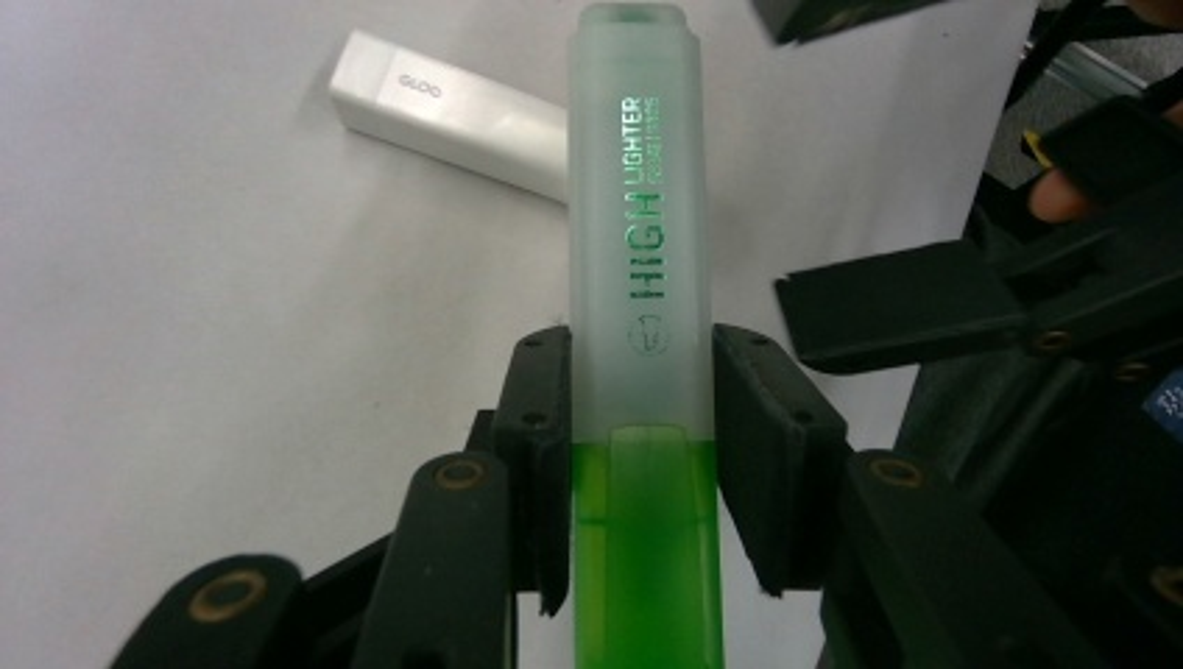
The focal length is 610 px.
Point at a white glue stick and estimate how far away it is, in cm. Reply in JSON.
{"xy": [450, 118], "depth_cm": 15.1}
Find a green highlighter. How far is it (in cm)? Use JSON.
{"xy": [637, 235], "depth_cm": 8.6}
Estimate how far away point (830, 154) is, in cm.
19.9
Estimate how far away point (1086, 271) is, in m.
0.113
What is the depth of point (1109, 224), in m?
0.111
